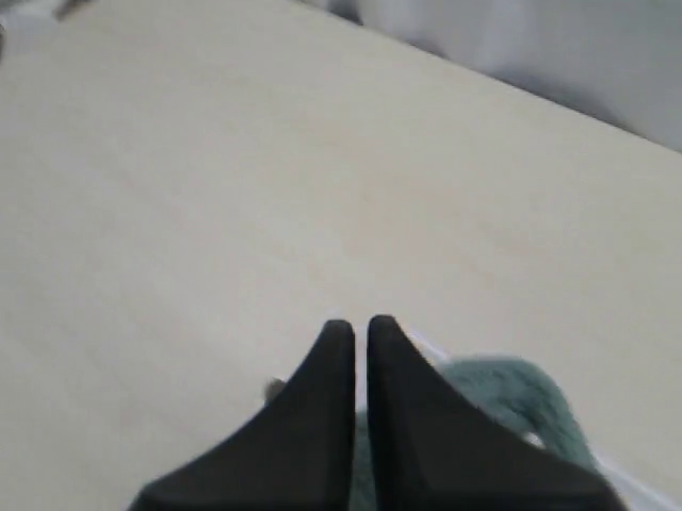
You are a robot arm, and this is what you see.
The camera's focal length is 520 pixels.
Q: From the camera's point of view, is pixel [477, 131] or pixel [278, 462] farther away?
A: pixel [477, 131]
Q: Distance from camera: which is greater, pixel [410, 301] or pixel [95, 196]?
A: pixel [95, 196]
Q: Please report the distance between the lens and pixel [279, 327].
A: 365 mm
